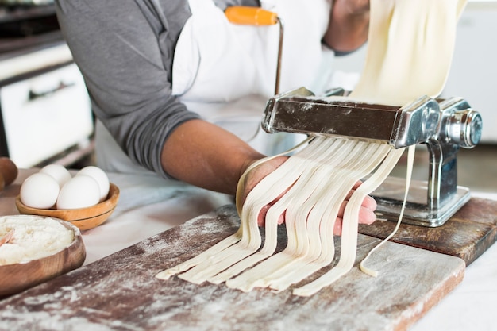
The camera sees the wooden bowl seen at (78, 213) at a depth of 102.0 cm.
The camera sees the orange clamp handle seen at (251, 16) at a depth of 117.2 cm.
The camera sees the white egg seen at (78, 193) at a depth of 101.6 cm.
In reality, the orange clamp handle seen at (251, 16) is 2.2 cm wide.
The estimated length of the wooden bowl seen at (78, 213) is 10.5 cm.
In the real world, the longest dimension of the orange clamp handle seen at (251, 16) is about 6.6 cm.
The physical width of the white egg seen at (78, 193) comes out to 4.8 cm.
